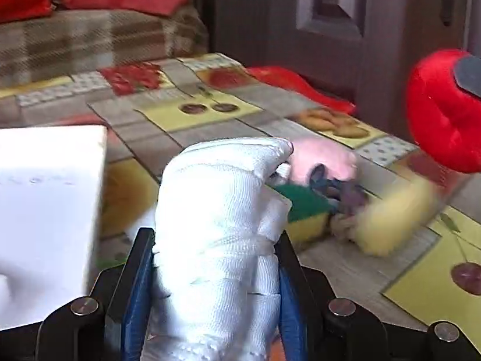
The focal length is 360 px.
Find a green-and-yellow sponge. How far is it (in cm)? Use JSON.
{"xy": [306, 214], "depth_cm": 25.0}
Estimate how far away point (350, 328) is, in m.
0.069
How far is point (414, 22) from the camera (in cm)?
50.6
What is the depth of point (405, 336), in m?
0.069
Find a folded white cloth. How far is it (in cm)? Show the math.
Location: (221, 240)
Opposite edges: (155, 254), (277, 266)
Apparent size = sqrt((277 - 155)**2 + (266 - 254)**2) = 123 px
True size ~ 3.4 cm
Distance from the camera = focal length * true size / apparent size = 360 * 3.4 / 123 = 10.0 cm
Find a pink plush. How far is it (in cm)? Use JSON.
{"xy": [323, 161], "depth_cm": 30.2}
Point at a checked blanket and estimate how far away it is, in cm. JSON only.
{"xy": [75, 45], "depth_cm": 73.1}
